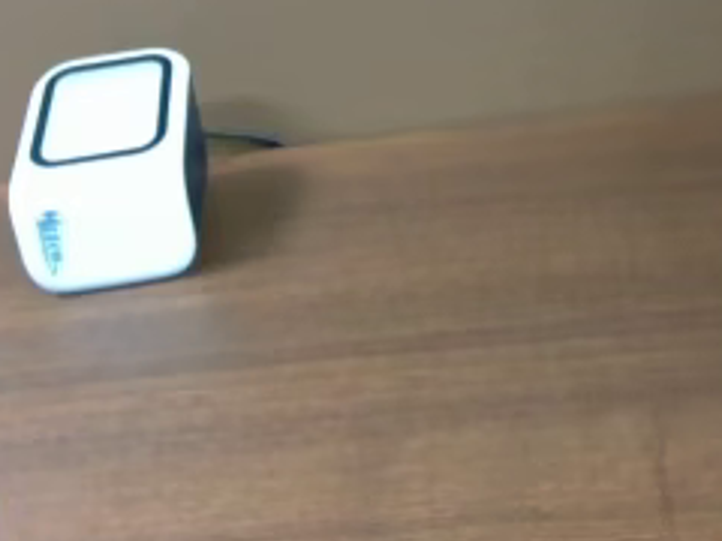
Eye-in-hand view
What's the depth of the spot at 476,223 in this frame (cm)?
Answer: 51.5 cm
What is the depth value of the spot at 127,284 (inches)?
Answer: 20.6 in
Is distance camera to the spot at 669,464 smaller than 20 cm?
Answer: nope
